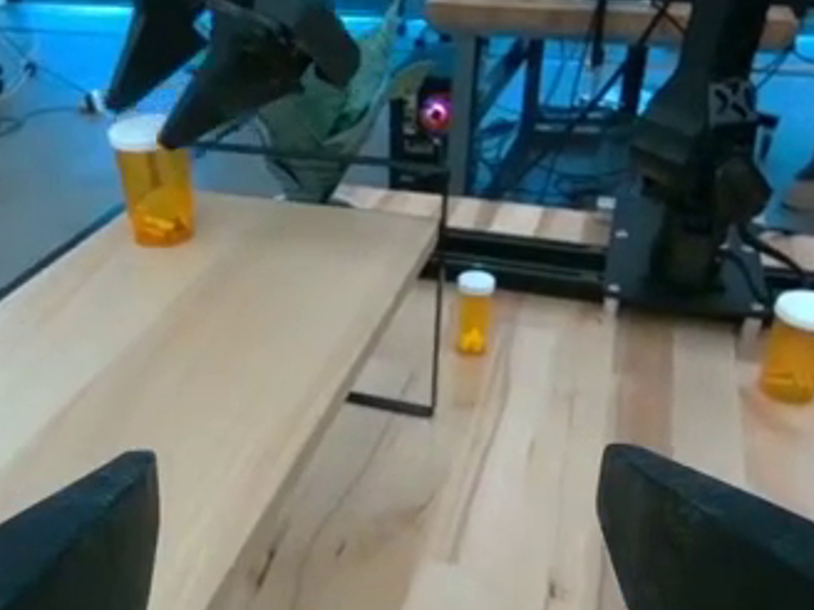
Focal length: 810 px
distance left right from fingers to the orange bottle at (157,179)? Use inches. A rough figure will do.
4 inches to the left
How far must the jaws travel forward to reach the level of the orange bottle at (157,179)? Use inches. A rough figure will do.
roughly 14 inches
